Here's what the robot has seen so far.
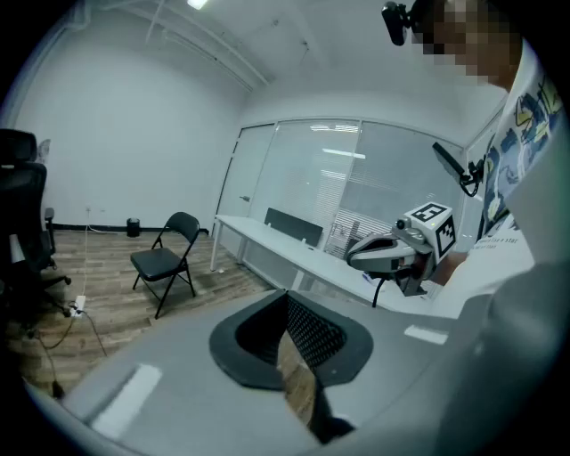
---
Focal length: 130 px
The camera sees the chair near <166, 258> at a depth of 0.92 metres.
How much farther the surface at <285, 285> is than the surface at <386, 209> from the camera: 0.57 metres.
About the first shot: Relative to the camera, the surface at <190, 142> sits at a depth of 1.84 metres.
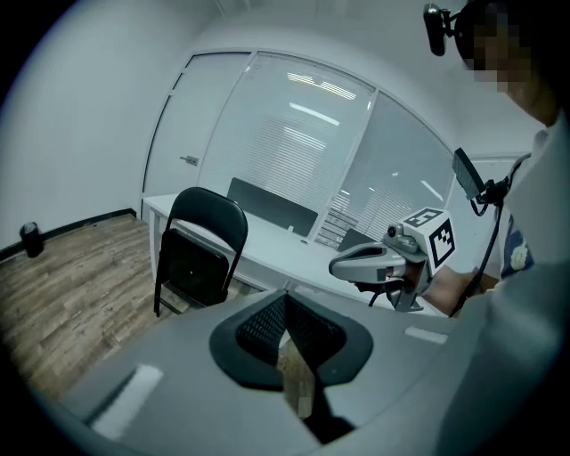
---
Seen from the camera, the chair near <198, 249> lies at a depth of 0.57 metres.
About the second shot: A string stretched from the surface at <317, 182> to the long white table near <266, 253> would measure 0.72 metres.
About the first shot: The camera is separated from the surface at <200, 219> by 2.51 metres.
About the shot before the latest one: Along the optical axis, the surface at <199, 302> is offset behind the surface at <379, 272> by 0.88 metres.
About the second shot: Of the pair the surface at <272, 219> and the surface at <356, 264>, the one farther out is the surface at <272, 219>.
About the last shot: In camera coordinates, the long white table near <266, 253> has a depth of 0.69 metres.
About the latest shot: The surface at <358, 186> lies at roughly 1.03 metres from the camera.
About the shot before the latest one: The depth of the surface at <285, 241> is 1.35 metres.
